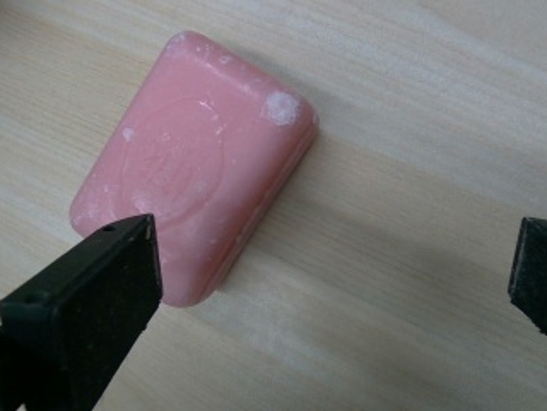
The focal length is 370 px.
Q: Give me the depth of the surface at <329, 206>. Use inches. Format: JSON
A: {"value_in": 5.3}
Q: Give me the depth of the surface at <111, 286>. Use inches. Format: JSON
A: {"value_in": 2.8}
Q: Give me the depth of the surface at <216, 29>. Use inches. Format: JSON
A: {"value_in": 5.8}
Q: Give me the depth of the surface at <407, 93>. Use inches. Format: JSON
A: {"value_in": 5.0}
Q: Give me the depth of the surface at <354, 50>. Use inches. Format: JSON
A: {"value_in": 5.2}
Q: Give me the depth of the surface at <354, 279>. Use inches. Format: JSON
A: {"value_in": 5.1}
